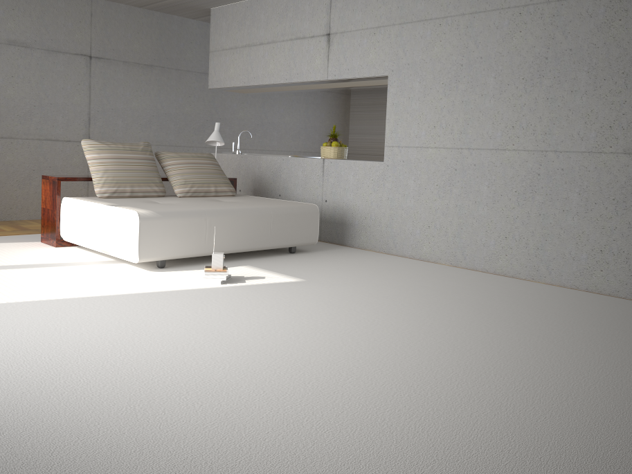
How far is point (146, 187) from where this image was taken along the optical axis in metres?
6.54

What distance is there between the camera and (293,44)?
765 cm

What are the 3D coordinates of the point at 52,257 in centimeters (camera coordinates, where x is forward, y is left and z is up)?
(578, 245, -18)

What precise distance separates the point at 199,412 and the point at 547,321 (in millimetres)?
2634

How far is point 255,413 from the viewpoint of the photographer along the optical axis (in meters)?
2.57

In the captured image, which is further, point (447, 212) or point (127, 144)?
point (127, 144)

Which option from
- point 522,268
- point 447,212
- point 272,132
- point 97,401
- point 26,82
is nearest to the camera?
point 97,401

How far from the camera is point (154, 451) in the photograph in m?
2.23

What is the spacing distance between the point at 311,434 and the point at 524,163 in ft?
13.0

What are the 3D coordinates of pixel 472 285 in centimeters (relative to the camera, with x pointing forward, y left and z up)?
(528, -135, -41)

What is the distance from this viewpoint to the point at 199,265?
5.67 metres

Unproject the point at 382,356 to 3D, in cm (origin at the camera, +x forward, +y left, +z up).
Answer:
(333, -36, -64)

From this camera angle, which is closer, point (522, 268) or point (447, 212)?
point (522, 268)

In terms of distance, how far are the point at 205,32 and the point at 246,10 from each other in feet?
6.01

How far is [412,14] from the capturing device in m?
6.30

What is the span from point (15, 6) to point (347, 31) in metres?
4.42

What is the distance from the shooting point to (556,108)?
529 cm

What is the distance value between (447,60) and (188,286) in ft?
11.2

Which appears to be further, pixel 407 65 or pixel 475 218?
pixel 407 65

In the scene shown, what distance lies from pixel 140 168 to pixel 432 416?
4.84 metres

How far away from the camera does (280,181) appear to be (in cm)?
800

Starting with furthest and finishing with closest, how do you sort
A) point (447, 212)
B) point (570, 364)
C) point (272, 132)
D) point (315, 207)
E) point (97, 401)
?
1. point (272, 132)
2. point (315, 207)
3. point (447, 212)
4. point (570, 364)
5. point (97, 401)

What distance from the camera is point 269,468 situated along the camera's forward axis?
2.14 m
